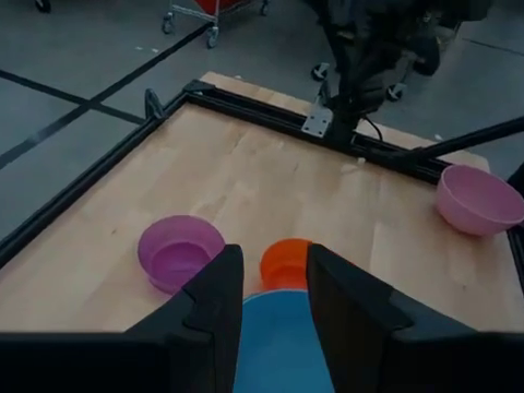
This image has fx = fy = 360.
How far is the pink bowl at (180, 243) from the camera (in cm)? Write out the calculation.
True span ≈ 10.7 cm
Opposite edges: (147, 273), (204, 221)
Span in the image = √((204 − 147)² + (273 − 221)²) = 77 px
Distance = focal length × true span / span in the image = 360 × 10.7 / 77 = 50.0 cm
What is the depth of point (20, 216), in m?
1.412
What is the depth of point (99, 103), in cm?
207.0
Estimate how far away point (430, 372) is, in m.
0.048
